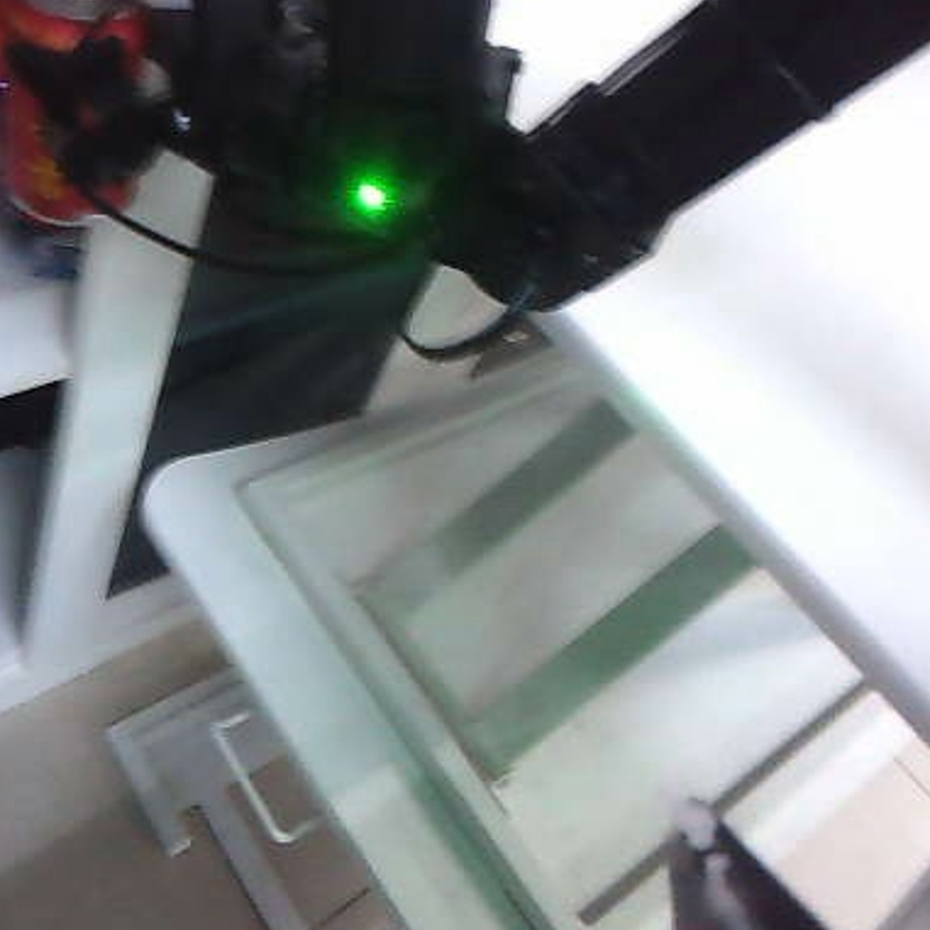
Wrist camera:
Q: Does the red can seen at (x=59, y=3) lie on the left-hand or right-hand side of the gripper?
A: Left.
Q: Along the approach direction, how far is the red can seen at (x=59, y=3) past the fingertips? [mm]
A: 433mm.
